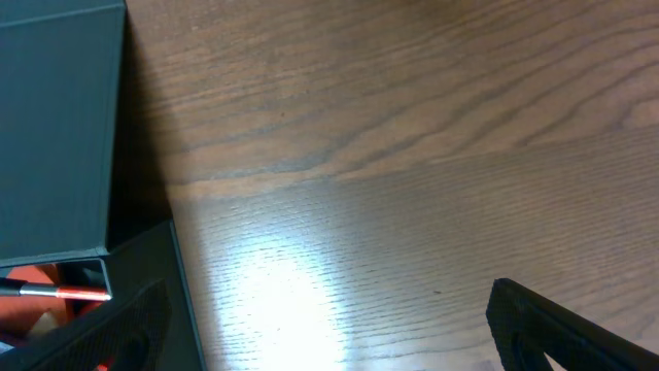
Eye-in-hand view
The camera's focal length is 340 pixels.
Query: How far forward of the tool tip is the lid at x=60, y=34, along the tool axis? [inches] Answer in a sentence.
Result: Only counting the approach direction, the lid at x=60, y=34 is forward of the fingertip plane by 7.8 in.
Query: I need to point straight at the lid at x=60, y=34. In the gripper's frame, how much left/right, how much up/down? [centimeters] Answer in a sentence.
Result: To line the gripper up with the lid at x=60, y=34 in its own frame, it should move 20.1 cm to the left and 7.0 cm up.
